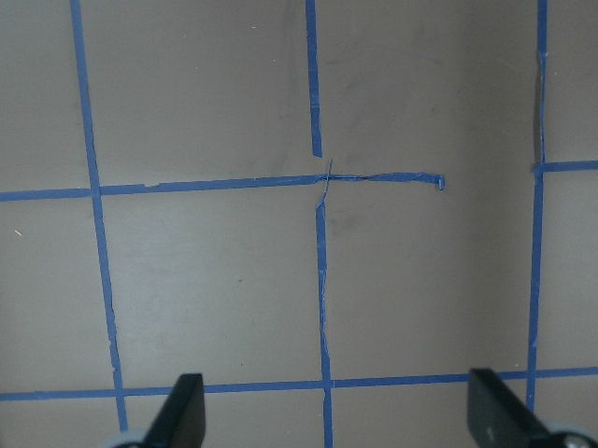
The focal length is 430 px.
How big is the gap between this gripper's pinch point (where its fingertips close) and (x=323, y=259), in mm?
326

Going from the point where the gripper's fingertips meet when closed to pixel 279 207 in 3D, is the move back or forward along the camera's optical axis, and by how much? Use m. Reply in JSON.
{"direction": "forward", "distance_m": 0.317}

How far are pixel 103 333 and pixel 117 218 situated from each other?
0.447 feet

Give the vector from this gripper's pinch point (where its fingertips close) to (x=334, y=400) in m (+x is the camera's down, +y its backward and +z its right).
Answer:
(0.149, -0.350, 0.029)

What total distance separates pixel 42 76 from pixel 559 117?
1.808 ft

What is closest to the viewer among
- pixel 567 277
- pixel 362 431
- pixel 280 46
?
pixel 280 46

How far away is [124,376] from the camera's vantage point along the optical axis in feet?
1.668

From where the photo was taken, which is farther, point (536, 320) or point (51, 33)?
point (536, 320)

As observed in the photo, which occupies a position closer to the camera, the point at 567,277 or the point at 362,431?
the point at 567,277

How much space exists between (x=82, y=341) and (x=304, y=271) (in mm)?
270

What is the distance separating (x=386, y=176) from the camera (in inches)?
18.53

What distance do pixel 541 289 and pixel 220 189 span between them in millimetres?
376

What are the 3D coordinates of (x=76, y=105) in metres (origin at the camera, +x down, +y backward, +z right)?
(-0.129, -0.464, -0.240)

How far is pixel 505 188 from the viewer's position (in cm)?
47.1

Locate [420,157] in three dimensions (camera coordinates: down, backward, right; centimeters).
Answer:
(-7.4, -46.7, 12.9)

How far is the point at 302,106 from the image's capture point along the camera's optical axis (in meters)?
0.461

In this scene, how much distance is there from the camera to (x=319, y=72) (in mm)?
456

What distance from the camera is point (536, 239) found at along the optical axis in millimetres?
479

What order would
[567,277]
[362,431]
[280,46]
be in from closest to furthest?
[280,46] → [567,277] → [362,431]

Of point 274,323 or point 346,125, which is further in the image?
point 274,323

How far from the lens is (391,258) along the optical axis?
48.4cm

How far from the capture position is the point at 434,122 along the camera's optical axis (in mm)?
462

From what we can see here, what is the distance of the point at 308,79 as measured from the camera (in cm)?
45.7

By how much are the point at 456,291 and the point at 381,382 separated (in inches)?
5.37

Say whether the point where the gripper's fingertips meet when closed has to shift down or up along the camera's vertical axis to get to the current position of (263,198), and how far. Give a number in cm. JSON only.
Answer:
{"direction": "up", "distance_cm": 8.8}

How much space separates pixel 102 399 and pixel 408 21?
0.547 metres

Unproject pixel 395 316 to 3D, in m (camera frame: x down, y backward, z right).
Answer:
(0.104, -0.494, 0.109)
